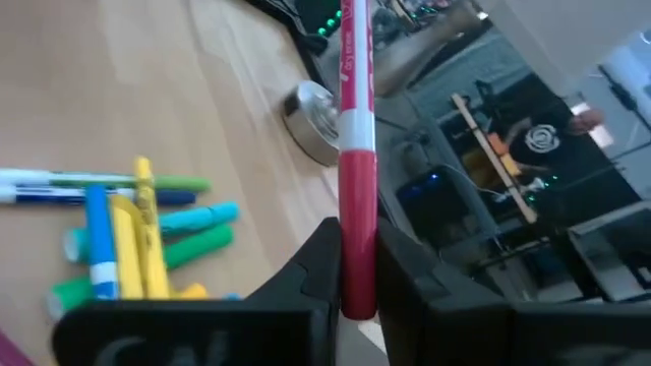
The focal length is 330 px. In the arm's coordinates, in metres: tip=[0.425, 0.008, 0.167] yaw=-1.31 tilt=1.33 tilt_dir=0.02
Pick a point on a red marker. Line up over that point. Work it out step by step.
Red marker: pixel (353, 132)
Where the gripper would land: below the picture
Error right in the picture ≈ -0.023 m
Error up in the picture ≈ 0.013 m
Picture right, in the arm's axes = (cos(yaw), sin(yaw)) = (cos(-1.31), sin(-1.31)) = (0.258, -0.966)
Picture up, in the arm's axes = (-sin(yaw), cos(yaw)) = (0.966, 0.258)
Move = error right × picture right + error up × picture up = -0.023 × (0.258, -0.966) + 0.013 × (0.966, 0.258) = (0.007, 0.026) m
Goal = tip + move = (0.425, 0.008) + (0.007, 0.026) = (0.432, 0.034) m
Distance to move = √(0.007² + 0.026²) = 0.027 m
Lined up before moving (within 0.02 m)? 0.027 ≥ 0.02, so no
